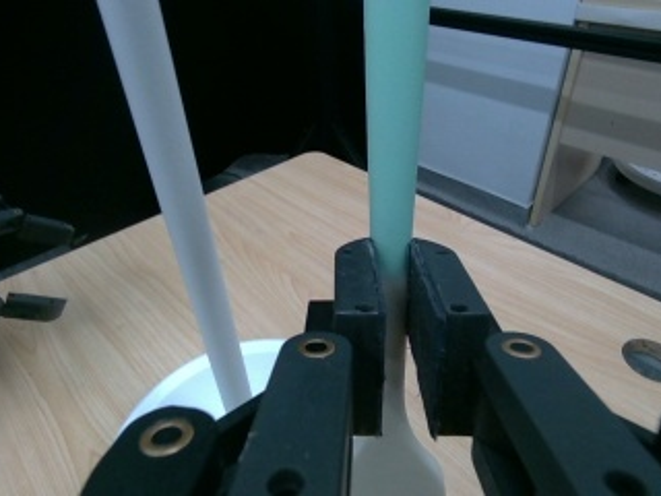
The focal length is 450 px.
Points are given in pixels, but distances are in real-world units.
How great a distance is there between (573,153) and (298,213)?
1.32 metres

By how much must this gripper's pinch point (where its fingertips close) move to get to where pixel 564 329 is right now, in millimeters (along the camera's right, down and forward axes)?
(209, 69, 302)

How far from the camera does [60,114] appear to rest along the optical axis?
4.323 feet

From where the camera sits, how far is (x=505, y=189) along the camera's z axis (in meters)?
1.55

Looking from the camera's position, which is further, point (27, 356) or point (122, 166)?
point (122, 166)

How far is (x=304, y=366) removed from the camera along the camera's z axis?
0.216 feet

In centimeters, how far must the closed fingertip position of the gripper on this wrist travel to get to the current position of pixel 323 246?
42.5

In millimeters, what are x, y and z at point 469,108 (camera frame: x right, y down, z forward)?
(476, -474, 1500)

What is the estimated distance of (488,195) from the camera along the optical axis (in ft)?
5.28

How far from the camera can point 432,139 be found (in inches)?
65.91

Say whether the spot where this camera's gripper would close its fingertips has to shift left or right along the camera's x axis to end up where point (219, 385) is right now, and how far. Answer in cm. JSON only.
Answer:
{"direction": "left", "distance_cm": 7.8}

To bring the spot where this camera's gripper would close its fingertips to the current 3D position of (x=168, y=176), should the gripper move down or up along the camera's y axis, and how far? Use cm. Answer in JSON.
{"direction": "up", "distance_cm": 3.7}

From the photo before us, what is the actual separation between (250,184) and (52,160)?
1.01 metres

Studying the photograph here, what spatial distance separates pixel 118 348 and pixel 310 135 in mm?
1355

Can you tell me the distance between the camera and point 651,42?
0.83 meters

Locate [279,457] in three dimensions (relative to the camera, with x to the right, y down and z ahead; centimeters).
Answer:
(-0.6, 2.4, 5.1)

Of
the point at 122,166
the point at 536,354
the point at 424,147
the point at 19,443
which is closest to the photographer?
the point at 536,354

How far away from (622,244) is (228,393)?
1.57 m

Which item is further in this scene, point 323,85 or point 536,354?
point 323,85

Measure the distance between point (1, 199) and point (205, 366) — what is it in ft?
0.77

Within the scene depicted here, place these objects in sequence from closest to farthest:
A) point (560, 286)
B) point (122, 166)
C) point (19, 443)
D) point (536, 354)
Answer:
point (536, 354) < point (19, 443) < point (560, 286) < point (122, 166)

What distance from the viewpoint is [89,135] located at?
1.40 m

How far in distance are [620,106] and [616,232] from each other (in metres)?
0.49

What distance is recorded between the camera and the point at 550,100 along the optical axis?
4.260 feet

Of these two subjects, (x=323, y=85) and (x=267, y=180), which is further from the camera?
(x=323, y=85)

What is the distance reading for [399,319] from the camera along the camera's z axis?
4.57 inches

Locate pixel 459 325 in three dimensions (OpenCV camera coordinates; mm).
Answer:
(22, 13, 75)
